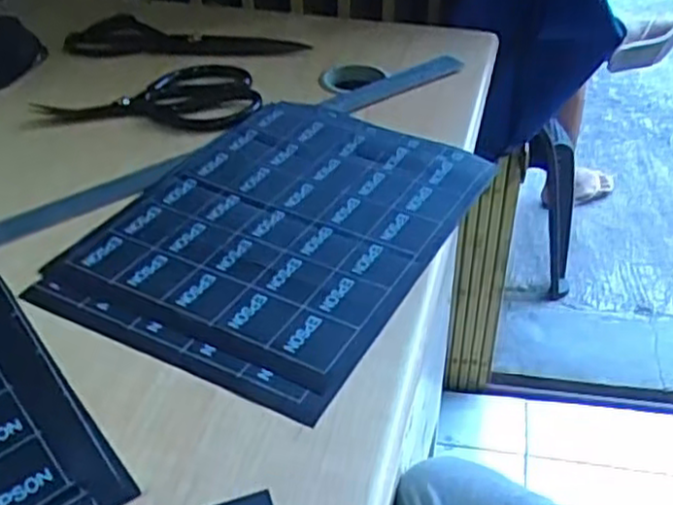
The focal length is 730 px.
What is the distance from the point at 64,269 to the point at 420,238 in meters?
0.236

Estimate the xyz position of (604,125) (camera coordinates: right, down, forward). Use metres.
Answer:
(0.814, -0.385, 2.194)

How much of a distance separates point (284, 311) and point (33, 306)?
15.5cm

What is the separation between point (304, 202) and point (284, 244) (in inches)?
2.07

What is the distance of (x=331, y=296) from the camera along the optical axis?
0.459m

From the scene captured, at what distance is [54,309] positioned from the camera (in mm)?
459

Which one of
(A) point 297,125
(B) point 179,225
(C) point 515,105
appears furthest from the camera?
(C) point 515,105

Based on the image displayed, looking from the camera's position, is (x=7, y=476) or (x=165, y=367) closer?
(x=7, y=476)

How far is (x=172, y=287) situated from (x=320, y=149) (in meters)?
0.182

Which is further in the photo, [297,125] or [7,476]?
[297,125]

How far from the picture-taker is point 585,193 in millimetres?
1869

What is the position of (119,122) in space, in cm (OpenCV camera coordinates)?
(-18.3, -11.0, 63.0)

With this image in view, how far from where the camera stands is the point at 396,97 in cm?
65.4

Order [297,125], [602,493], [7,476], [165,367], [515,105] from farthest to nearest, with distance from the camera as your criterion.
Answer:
[602,493] → [515,105] → [297,125] → [165,367] → [7,476]

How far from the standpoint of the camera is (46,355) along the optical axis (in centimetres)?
42.9

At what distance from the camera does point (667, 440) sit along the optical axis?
124.0 centimetres

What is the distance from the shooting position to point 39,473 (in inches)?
14.35

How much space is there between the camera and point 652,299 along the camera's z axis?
1549 mm

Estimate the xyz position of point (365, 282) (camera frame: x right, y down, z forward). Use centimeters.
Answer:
(1.9, 1.9, 46.9)

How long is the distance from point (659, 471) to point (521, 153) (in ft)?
2.105

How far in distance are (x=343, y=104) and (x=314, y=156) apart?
3.78 inches

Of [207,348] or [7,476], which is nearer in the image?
[7,476]

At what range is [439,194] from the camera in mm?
540
